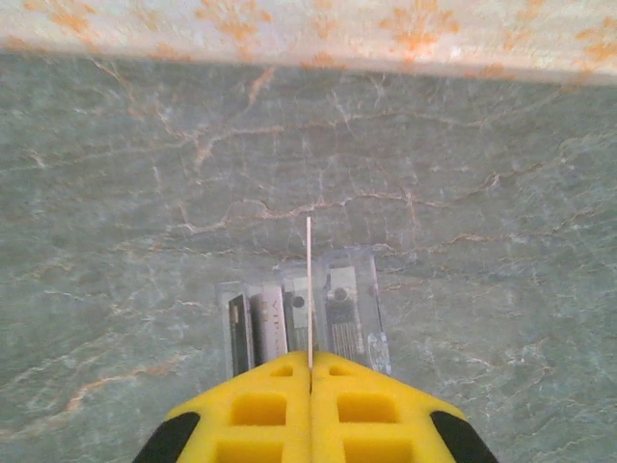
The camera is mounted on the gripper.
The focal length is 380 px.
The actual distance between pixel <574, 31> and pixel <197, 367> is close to 37 cm.
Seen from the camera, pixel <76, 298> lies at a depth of 28 cm.
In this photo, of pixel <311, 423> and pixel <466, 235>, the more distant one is pixel <466, 235>.
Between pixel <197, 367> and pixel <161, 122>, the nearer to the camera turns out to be pixel <197, 367>.
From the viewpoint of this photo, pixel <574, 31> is 28 cm away.
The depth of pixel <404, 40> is 30 cm.
